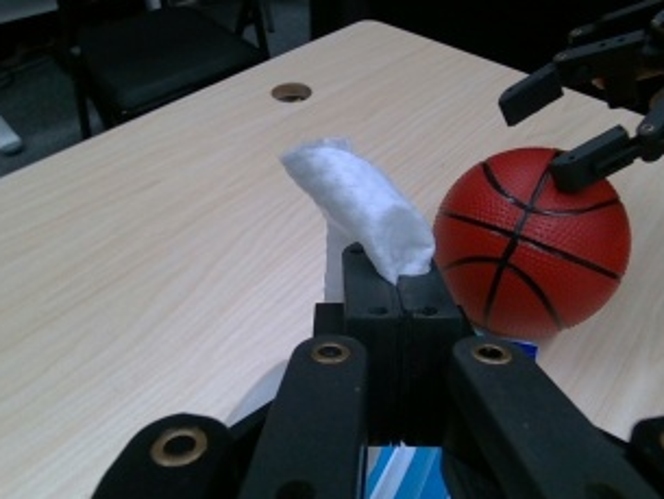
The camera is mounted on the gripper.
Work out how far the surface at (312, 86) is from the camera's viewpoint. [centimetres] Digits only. 59.2
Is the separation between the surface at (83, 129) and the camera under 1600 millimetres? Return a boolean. true
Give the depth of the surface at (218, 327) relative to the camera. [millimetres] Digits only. 343
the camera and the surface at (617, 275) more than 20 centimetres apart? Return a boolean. true
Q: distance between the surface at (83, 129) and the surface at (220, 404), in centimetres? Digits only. 113.7
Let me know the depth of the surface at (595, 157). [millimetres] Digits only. 240
